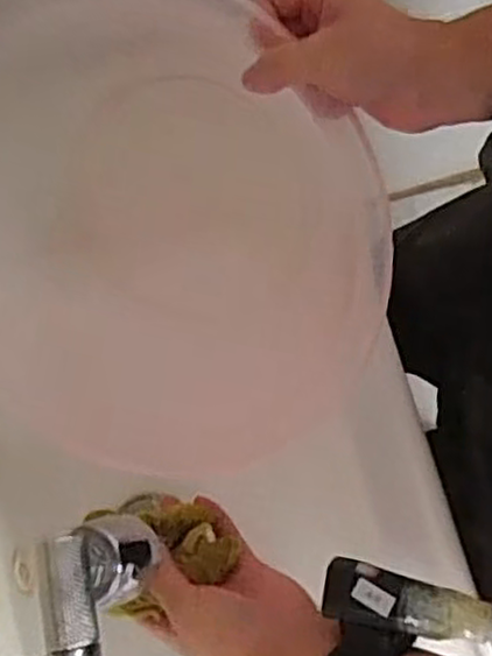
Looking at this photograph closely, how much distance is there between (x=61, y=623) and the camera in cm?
42.0

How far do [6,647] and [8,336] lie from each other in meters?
0.255

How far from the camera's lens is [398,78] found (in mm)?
457

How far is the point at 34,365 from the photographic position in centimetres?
68.4

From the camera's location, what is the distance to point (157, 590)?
519mm

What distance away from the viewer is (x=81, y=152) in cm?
65.5

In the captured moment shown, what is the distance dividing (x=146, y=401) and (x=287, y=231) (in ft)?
0.609

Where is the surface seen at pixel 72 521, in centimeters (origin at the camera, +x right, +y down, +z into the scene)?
(-14.3, 16.1, 69.2)

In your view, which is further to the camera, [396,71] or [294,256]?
[294,256]

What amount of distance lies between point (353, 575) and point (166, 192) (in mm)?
344

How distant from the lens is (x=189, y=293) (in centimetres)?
70.5

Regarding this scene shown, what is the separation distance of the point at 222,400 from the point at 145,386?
66 millimetres

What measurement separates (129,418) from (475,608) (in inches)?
13.12

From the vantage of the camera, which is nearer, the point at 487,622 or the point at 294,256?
the point at 487,622

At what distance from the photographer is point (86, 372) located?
69.4 cm

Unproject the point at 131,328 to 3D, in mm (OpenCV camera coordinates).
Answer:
(-97, 0, 703)

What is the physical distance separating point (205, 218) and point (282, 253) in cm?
7.0

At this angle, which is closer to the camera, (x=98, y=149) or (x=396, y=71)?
(x=396, y=71)

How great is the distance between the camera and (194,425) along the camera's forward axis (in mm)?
699

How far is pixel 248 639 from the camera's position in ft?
1.664

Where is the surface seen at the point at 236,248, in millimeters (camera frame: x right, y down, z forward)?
(-8, -67, 694)
